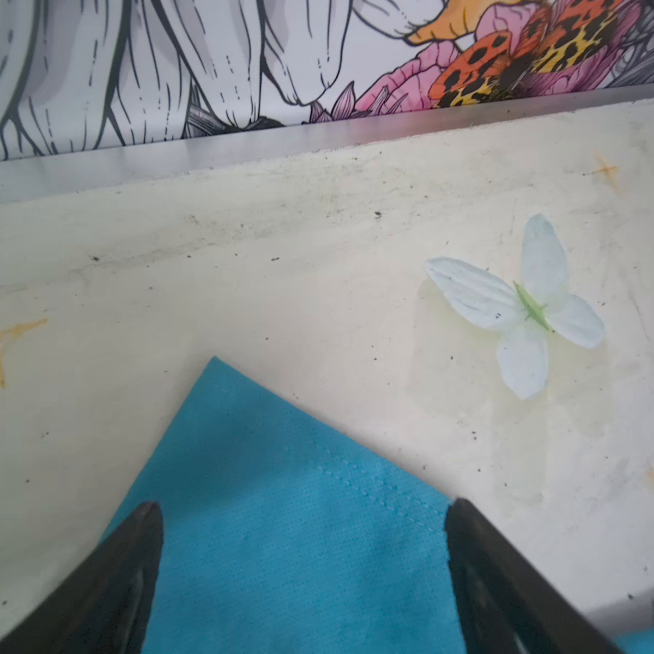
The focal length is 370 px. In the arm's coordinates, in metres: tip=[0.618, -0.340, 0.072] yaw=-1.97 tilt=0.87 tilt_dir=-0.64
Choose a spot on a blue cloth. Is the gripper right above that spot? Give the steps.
Blue cloth: at (303, 562)
Spot straight below the gripper: (268, 509)
Error right in the picture: about 0.013 m
Error up in the picture: about -0.016 m
Picture right, in the arm's axes = (cos(yaw), sin(yaw)) = (cos(-1.97), sin(-1.97)) = (-0.389, -0.921)
Picture up, in the arm's axes = (-sin(yaw), cos(yaw)) = (0.921, -0.389)
Move = error right * picture right + error up * picture up = 0.013 * (-0.389, -0.921) + (-0.016) * (0.921, -0.389) = (-0.020, -0.006) m
New position = tip + move = (0.618, -0.340) + (-0.020, -0.006) = (0.598, -0.346) m
Distance to move = sqrt((-0.020)^2 + (-0.006)^2) = 0.021 m
Lined up (within 0.02 m)? 0.021 >= 0.02, so no
